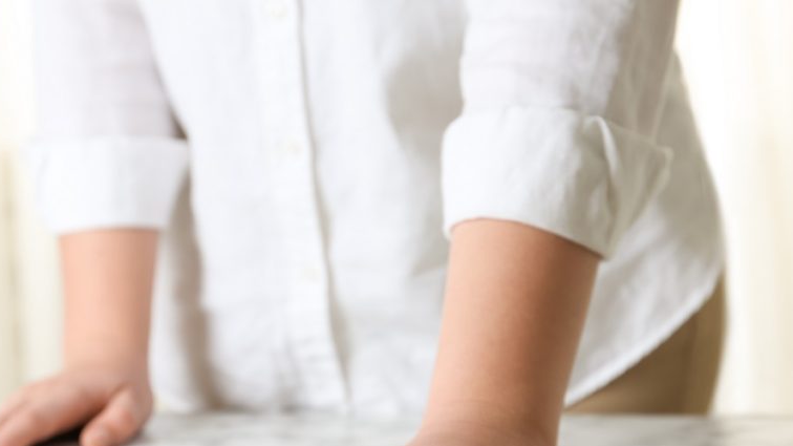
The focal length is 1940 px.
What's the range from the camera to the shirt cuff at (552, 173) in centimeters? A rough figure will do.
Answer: 101
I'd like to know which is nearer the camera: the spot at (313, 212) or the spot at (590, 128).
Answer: spot at (590, 128)
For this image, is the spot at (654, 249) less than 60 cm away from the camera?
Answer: nope
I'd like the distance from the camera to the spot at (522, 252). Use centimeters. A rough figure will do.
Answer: 100
